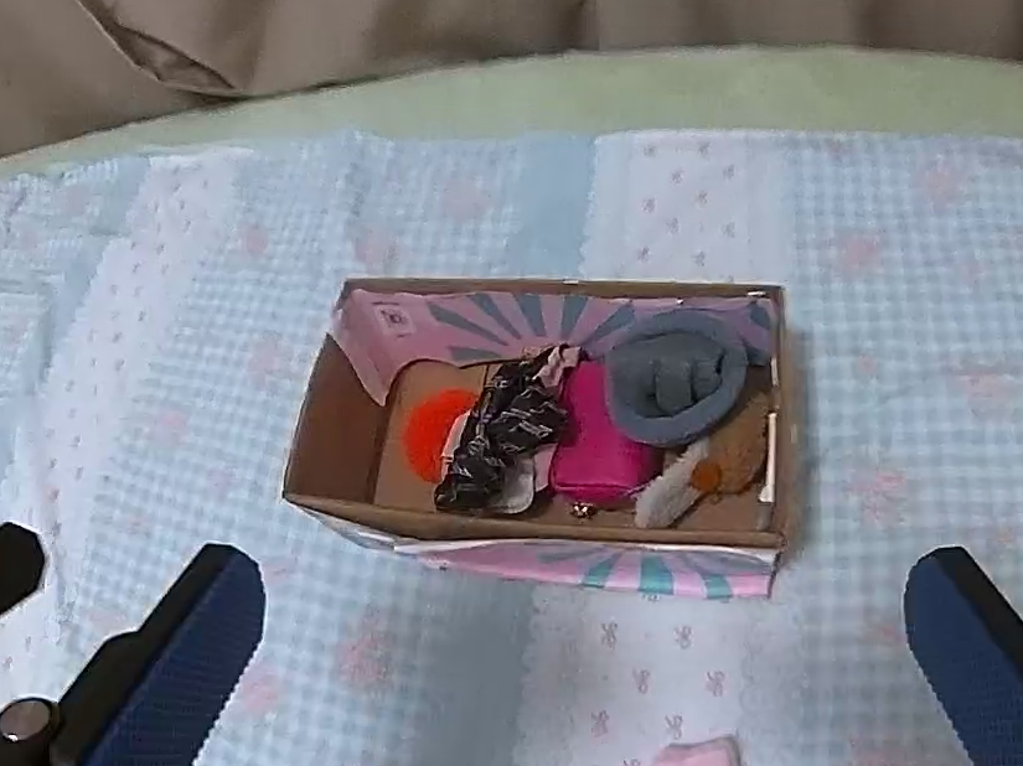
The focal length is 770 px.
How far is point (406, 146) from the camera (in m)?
0.760
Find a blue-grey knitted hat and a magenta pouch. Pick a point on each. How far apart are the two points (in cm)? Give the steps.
Blue-grey knitted hat: pixel (685, 381), depth ≈ 46.2 cm
Magenta pouch: pixel (604, 451), depth ≈ 50.4 cm
Offset in the image plane ≈ 6.8 cm
Depth offset = 50.4 - 46.2 = 4.2 cm
Distance = sqrt(offset in the image plane^2 + depth offset^2) = sqrt(6.8^2 + 4.2^2) = 8.0 cm
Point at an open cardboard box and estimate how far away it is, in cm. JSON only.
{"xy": [542, 550], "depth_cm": 44.9}
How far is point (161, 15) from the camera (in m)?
0.746
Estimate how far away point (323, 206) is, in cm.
73.4
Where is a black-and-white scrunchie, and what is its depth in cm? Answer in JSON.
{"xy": [511, 430], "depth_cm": 48.7}
